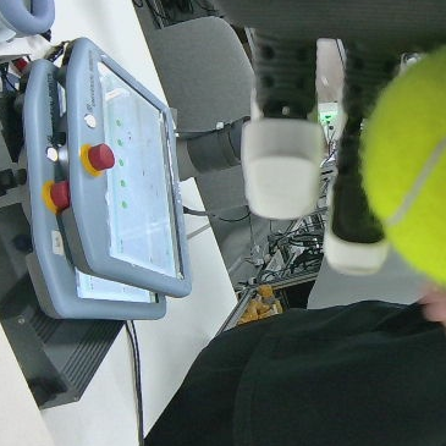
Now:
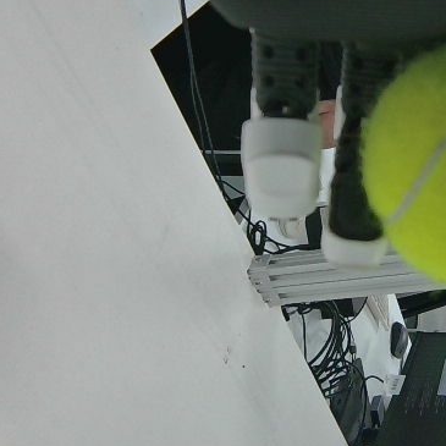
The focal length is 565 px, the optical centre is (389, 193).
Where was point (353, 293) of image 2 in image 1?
out of view
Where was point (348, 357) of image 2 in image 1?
out of view
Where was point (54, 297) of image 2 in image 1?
out of view
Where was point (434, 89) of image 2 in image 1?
moved
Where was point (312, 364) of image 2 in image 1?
out of view
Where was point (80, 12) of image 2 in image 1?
out of view
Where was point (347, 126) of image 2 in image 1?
on the gripper
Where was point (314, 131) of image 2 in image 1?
moved
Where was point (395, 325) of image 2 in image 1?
out of view
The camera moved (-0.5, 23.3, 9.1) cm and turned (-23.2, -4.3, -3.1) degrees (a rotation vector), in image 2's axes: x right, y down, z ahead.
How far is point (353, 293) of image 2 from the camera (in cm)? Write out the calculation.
Match in image 1: out of view, so can't triangulate
Estimated depth ≈ 69.4 cm
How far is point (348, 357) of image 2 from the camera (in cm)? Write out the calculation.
Match in image 1: out of view, so can't triangulate
Estimated depth ≈ 115.7 cm
